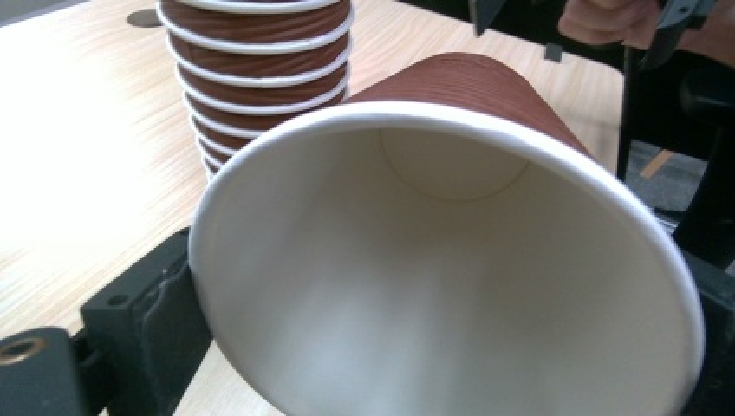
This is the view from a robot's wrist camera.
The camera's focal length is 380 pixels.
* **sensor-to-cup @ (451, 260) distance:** 12.0 centimetres.
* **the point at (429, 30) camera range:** 47.8 centimetres.
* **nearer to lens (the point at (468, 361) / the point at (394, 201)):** The point at (468, 361).
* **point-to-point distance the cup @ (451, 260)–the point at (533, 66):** 40.5 centimetres.
